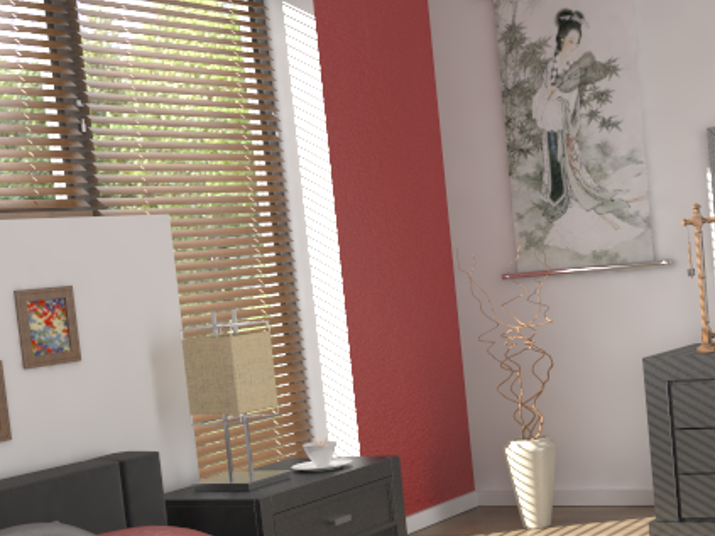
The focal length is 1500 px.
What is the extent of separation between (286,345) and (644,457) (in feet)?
4.66

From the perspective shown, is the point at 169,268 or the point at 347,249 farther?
the point at 347,249

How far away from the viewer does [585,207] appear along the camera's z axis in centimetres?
561

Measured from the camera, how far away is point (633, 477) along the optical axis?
220 inches

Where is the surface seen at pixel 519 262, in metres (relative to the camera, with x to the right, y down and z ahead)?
(0.63, -0.02, 5.78)

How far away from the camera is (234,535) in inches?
156

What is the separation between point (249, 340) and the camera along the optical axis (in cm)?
416

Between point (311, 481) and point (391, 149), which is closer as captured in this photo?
point (311, 481)

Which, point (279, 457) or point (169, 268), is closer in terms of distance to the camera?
point (169, 268)

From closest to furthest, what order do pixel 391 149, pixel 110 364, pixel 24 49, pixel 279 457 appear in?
1. pixel 110 364
2. pixel 24 49
3. pixel 279 457
4. pixel 391 149

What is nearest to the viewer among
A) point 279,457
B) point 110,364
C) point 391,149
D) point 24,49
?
point 110,364

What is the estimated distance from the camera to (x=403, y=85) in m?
5.75

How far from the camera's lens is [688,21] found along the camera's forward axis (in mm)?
5379

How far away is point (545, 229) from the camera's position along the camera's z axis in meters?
5.71

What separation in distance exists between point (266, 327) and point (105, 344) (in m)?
1.23

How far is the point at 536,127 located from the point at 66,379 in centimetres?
239

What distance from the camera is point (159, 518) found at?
3.96 meters

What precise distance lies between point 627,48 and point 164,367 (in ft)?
7.27

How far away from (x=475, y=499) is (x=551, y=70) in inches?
66.9

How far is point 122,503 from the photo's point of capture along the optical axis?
12.6 ft

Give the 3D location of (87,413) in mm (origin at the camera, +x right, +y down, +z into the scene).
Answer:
(-718, 390, 4039)

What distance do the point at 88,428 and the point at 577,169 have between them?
92.4 inches

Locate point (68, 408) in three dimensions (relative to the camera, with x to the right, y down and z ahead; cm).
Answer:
(-76, 37, 399)
